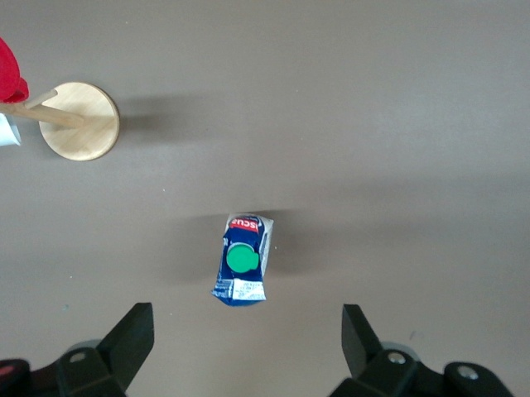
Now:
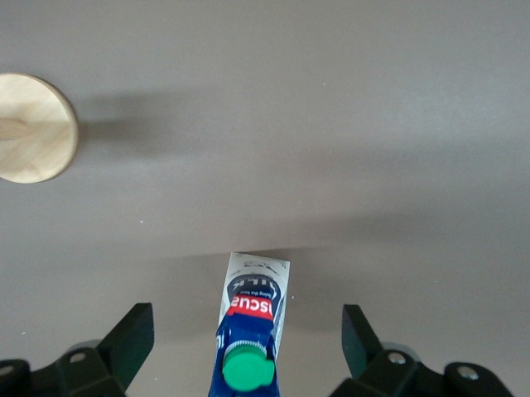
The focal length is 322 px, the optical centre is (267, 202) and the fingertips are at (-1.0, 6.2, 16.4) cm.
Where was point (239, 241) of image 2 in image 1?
[237, 205]
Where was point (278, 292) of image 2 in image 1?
[262, 226]
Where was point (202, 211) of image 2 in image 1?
[209, 182]
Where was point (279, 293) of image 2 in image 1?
[263, 227]
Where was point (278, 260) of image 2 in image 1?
[264, 217]
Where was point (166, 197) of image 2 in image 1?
[183, 172]
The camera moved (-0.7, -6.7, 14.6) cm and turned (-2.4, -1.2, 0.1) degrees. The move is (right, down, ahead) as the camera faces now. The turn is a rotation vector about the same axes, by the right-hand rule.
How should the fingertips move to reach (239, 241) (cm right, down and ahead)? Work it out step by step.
In image 1: (237, 205)
Lens distortion: small
Corrected for the turn = (237, 205) rotated by (2.4, 1.2, -0.1) degrees = (244, 192)
Parallax in y = 192 − 241 = -49 px
Pixels from centre = 192 − 202 = -10 px
Depth = (focal length × move down − pixels from centre × move ahead) ÷ parallax = (322 × (-6.7) − (-10) × 14.6) ÷ (-49) = (-2157.4 − (-146)) ÷ (-49) = -2011.4 ÷ (-49) = 41.0 cm
Right of the camera = (x − centre x) × depth ÷ focal length = (239 − 267) × 41.0 ÷ 322 = -3.6 cm
Down from the camera = (y − centre y) × depth ÷ focal length = (241 − 202) × 41.0 ÷ 322 = 5.0 cm
Offset = (right, down, depth) − fingertips = (-3.6, 5.0, 41.0) − (-1.0, 6.2, 16.4) = (-2.6, -1.2, 24.6) cm
Is that point where the fingertips would close? no
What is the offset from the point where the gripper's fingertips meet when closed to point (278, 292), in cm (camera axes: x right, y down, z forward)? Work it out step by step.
In image 1: (262, 226)
Lens distortion: small
Corrected for the turn = (262, 226) rotated by (2.4, 1.2, -0.1) degrees = (269, 212)
Parallax in y = 212 − 292 = -80 px
Pixels from centre = 212 − 202 = 10 px
Depth = (focal length × move down − pixels from centre × move ahead) ÷ parallax = (322 × (-6.7) − 10 × 14.6) ÷ (-80) = (-2157.4 − 146) ÷ (-80) = -2303.4 ÷ (-80) = 28.8 cm
Right of the camera = (x − centre x) × depth ÷ focal length = (278 − 267) × 28.8 ÷ 322 = 1.0 cm
Down from the camera = (y − centre y) × depth ÷ focal length = (292 − 202) × 28.8 ÷ 322 = 8.0 cm
Offset = (right, down, depth) − fingertips = (1.0, 8.0, 28.8) − (-1.0, 6.2, 16.4) = (2.0, 1.8, 12.4) cm
Is that point where the fingertips would close? no
